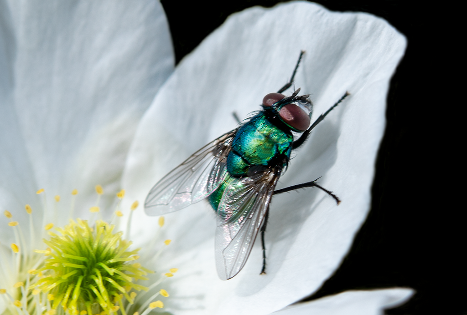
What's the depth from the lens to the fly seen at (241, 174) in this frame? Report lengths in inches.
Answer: Roughly 1.6 in.
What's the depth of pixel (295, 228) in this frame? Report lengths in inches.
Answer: Roughly 1.5 in.
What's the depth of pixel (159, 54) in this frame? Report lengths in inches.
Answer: Roughly 1.8 in.
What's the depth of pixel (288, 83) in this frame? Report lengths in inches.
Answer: Roughly 1.7 in.
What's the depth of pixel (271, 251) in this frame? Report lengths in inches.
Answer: Roughly 1.6 in.
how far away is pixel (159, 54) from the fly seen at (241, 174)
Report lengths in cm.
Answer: Roughly 1.1 cm.
